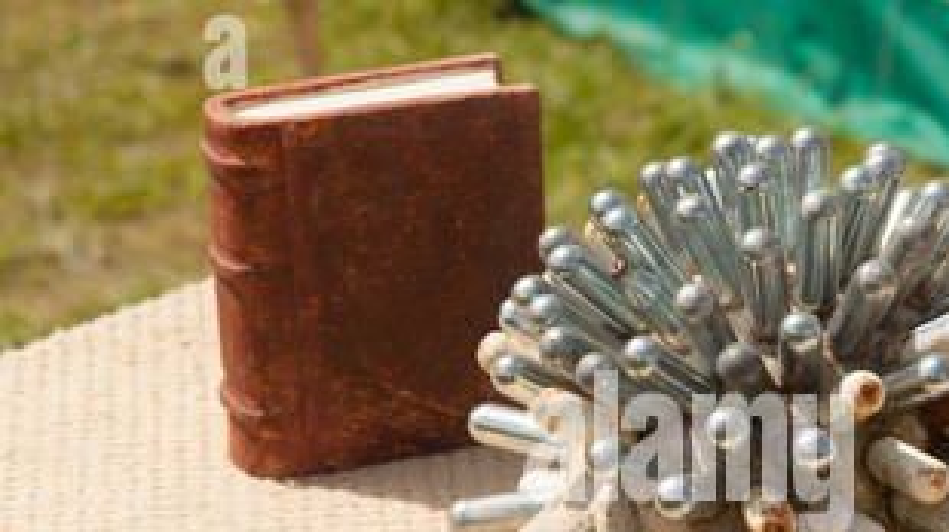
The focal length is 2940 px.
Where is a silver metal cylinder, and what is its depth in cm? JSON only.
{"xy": [818, 252], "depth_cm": 124.9}
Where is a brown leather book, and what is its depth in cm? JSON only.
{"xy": [365, 255], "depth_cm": 141.6}
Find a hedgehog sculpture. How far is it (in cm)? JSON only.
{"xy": [788, 411], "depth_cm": 123.4}
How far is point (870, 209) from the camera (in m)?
1.272
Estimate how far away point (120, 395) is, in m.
1.549
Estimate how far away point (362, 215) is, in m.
1.406
